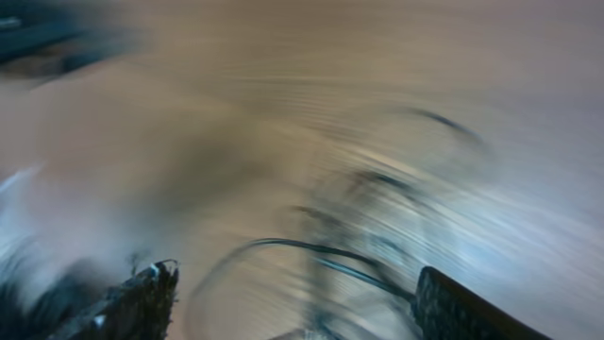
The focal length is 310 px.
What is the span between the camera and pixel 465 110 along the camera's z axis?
1.041 ft

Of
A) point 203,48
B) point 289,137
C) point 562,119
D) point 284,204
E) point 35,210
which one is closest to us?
point 562,119

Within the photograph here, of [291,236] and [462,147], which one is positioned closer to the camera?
[462,147]

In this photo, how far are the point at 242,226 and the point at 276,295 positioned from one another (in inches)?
3.78

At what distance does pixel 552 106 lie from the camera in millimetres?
285

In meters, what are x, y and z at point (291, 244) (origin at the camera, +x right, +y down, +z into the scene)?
(-0.010, 0.089, 0.359)

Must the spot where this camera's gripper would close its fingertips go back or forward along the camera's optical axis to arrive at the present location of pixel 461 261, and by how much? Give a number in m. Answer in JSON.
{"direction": "forward", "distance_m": 0.188}

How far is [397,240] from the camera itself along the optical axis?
311mm

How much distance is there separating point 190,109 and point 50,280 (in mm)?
384

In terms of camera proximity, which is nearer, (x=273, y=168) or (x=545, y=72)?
(x=545, y=72)

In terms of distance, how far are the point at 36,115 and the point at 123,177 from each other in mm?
414

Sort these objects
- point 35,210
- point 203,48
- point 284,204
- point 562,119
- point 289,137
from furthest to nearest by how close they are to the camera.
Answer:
1. point 35,210
2. point 203,48
3. point 289,137
4. point 284,204
5. point 562,119

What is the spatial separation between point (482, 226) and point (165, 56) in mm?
573

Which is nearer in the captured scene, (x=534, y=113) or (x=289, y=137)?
(x=534, y=113)

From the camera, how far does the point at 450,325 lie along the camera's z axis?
76mm

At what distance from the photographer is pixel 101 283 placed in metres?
0.472

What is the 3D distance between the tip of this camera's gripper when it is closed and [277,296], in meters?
0.278

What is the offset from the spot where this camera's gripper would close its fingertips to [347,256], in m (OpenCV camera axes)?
(0.052, 0.059, 0.233)

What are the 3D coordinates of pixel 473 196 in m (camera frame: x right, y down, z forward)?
(0.167, 0.027, 0.293)

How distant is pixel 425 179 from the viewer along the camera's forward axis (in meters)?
0.315

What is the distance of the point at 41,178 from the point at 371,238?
69.9 cm

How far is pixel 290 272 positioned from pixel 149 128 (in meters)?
0.361

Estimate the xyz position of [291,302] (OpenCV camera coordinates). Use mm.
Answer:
(-9, 149, 340)

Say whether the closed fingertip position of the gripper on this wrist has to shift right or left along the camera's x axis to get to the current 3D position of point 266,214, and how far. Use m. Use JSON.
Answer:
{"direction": "left", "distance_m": 0.041}

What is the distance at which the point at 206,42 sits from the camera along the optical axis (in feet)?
1.736

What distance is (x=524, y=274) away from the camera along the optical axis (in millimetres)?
260

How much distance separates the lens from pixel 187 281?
0.406 metres
